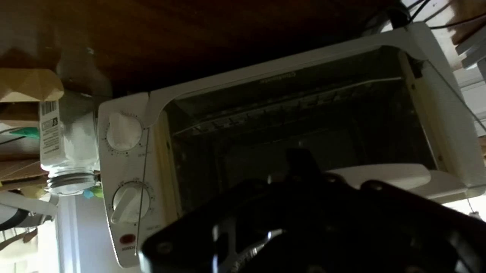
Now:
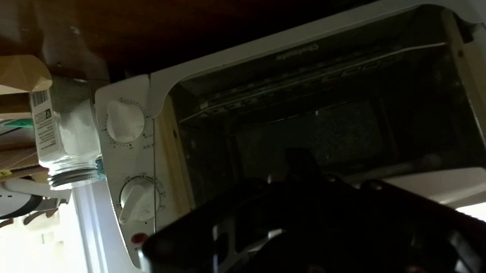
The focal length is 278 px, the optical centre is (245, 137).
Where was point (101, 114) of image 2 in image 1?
[103, 124]
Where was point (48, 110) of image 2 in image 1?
[55, 118]
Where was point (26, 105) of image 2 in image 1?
[35, 114]
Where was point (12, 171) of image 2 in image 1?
[3, 183]
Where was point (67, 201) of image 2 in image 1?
[52, 218]
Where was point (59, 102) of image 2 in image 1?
[65, 112]
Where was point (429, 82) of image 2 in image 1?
[393, 111]
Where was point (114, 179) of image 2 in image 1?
[109, 182]
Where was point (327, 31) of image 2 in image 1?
[303, 63]
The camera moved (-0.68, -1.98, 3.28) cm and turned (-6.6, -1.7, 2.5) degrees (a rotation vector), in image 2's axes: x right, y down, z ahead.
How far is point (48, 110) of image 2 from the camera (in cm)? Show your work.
In image 1: (55, 118)
Lens distortion: small
With the camera's turn undone = (55, 118) rotated by (6.6, 1.7, -2.5) degrees = (63, 94)
Parallax in y = 94 − 110 = -16 px
Pixels from centre = 94 − 137 = -43 px
Depth = (focal length × move down − pixels from centre × move ahead) ÷ parallax = (278 × (-1.98) − (-43) × 3.28) ÷ (-16) = (-550.44 − (-141.04)) ÷ (-16) = -409.4 ÷ (-16) = 25.6 cm
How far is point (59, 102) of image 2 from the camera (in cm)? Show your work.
In image 1: (65, 112)
Lens distortion: small
With the camera's turn undone = (65, 112) rotated by (6.6, 1.7, -2.5) degrees = (72, 88)
Parallax in y = 88 − 102 = -14 px
Pixels from centre = 88 − 137 = -49 px
Depth = (focal length × move down − pixels from centre × move ahead) ÷ parallax = (278 × (-1.98) − (-49) × 3.28) ÷ (-14) = (-550.44 − (-160.72)) ÷ (-14) = -389.72 ÷ (-14) = 27.8 cm
